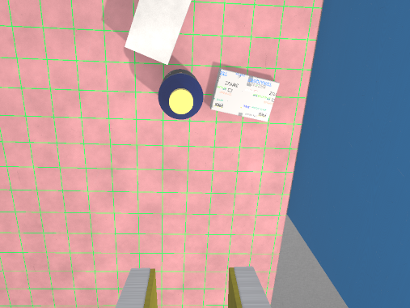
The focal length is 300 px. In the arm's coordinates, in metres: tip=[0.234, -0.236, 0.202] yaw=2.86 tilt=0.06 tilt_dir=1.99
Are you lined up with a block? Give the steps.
Block: pixel (161, 13)
Where the gripper would land: (181, 112)
Error right in the image ≈ -0.021 m
Error up in the image ≈ 0.116 m
Image right, in the arm's axes = (cos(yaw), sin(yaw)) = (cos(2.86), sin(2.86)) = (-0.961, 0.278)
Image up, in the arm's axes = (-sin(yaw), cos(yaw)) = (-0.278, -0.961)
Move = error right × image right + error up × image up = -0.021 × (-0.961, 0.278) + 0.116 × (-0.278, -0.961) = (-0.012, -0.117) m
Goal = tip + move = (0.234, -0.236) + (-0.012, -0.117) = (0.222, -0.353) m
Length of the move = √((-0.012)² + (-0.117)²) = 0.118 m
Lined up (within 0.02 m)? 0.118 ≥ 0.02, so no
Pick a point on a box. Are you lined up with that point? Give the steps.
Box: pixel (243, 95)
Where the gripper would land: (181, 112)
Error right in the image ≈ 0.100 m
Error up in the image ≈ 0.004 m
Image right, in the arm's axes = (cos(yaw), sin(yaw)) = (cos(2.86), sin(2.86)) = (-0.961, 0.278)
Image up, in the arm's axes = (-sin(yaw), cos(yaw)) = (-0.278, -0.961)
Move = error right × image right + error up × image up = 0.100 × (-0.961, 0.278) + 0.004 × (-0.278, -0.961) = (-0.097, 0.024) m
Goal = tip + move = (0.234, -0.236) + (-0.097, 0.024) = (0.137, -0.212) m
Length of the move = √((-0.097)² + 0.024²) = 0.100 m
Lined up (within 0.02 m)? 0.100 ≥ 0.02, so no
